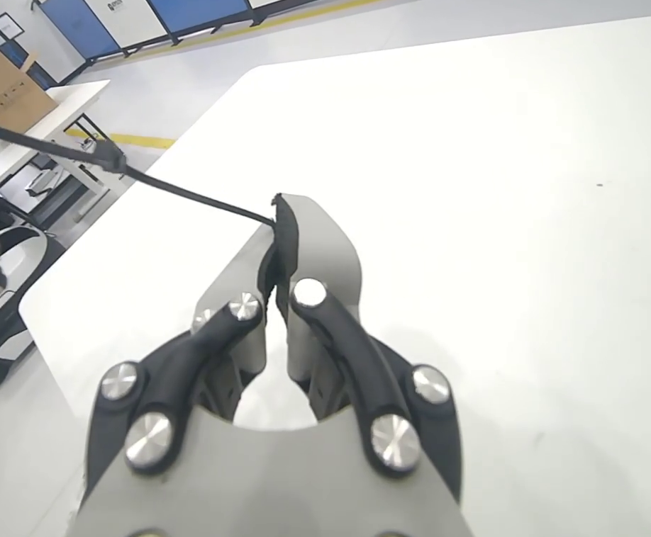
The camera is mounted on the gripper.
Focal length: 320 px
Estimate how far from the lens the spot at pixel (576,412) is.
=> 196 mm.
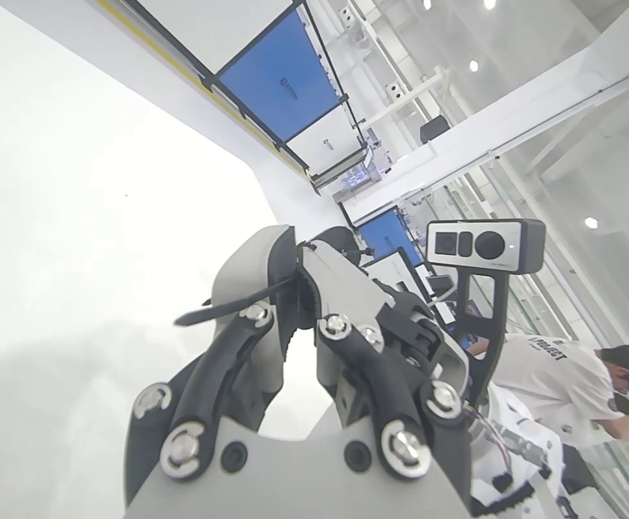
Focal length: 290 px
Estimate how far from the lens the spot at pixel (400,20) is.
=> 4370 mm.
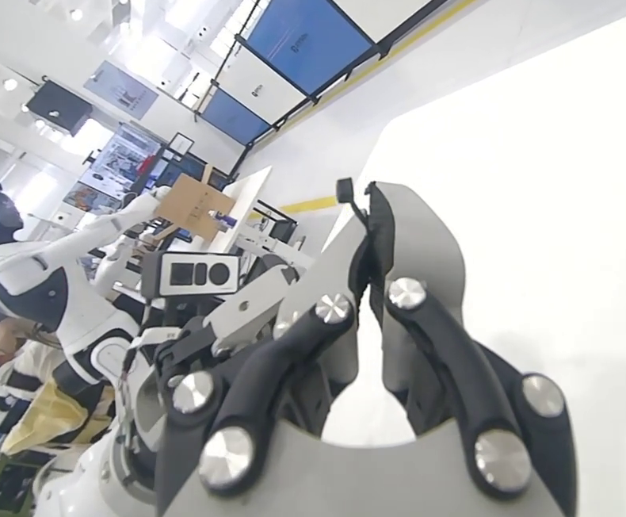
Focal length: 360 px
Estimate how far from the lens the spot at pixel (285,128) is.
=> 5033 mm.
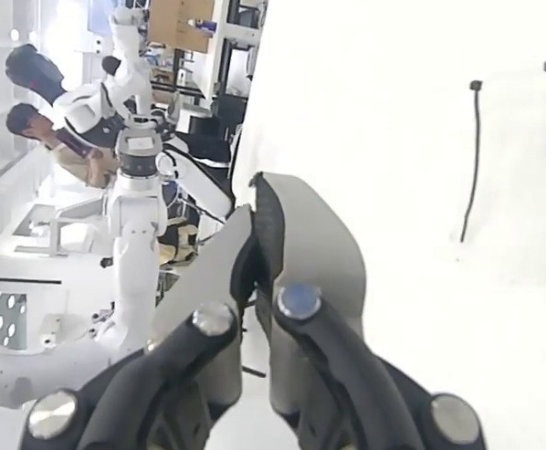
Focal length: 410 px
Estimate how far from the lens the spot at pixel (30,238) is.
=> 5007 mm.
